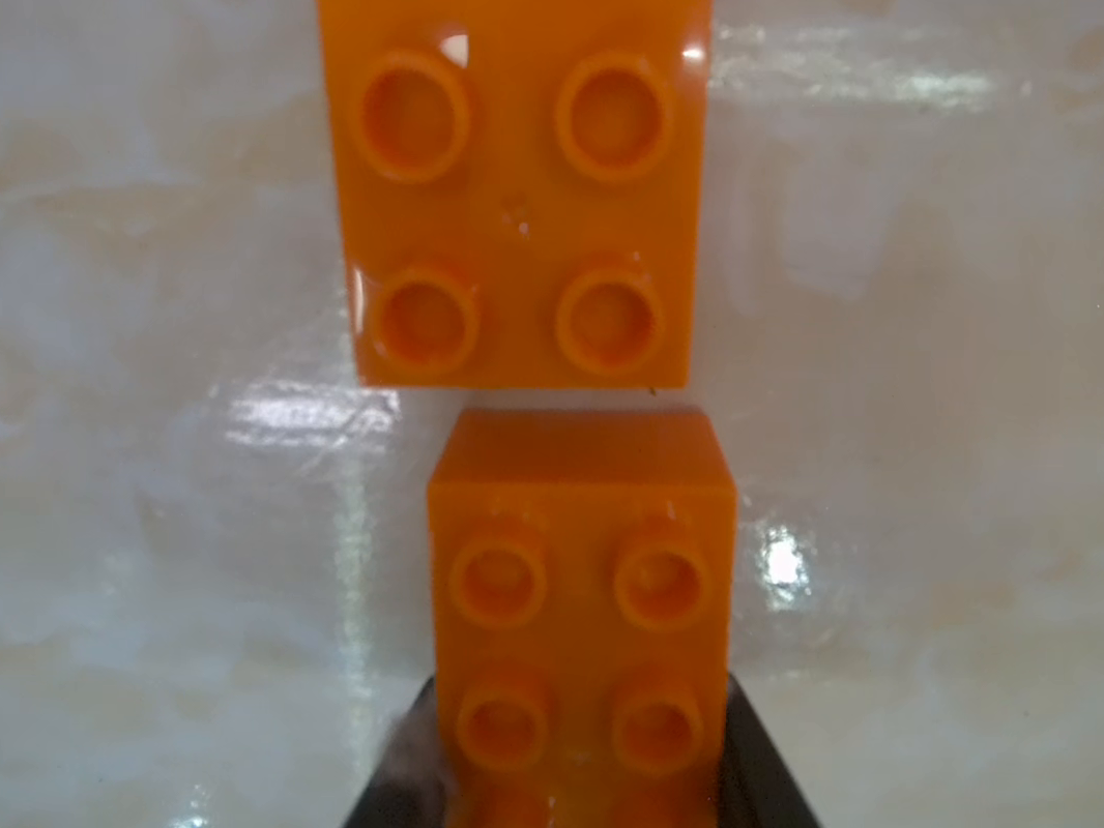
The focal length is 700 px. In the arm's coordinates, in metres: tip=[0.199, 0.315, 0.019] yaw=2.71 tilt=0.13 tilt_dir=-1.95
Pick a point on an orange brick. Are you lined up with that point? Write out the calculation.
Orange brick: pixel (542, 736)
Where the gripper would land: (565, 730)
Error right in the image ≈ -0.002 m
Error up in the image ≈ 0.020 m
Image right, in the arm's axes = (cos(yaw), sin(yaw)) = (cos(2.71), sin(2.71)) = (-0.908, 0.418)
Image up, in the arm's axes = (-sin(yaw), cos(yaw)) = (-0.418, -0.908)
Move = error right · image right + error up · image up = -0.002 · (-0.908, 0.418) + 0.020 · (-0.418, -0.908) = (-0.007, -0.019) m
Goal = tip + move = (0.199, 0.315) + (-0.007, -0.019) = (0.192, 0.296) m
Length of the move = √((-0.007)² + (-0.019)²) = 0.02025 m
Lined up (within 0.02 m)? 0.02025 ≥ 0.02, so no
